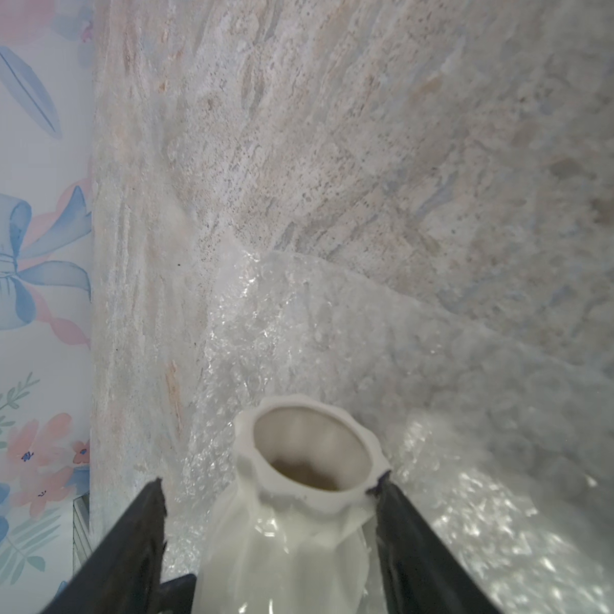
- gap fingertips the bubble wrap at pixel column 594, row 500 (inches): 3
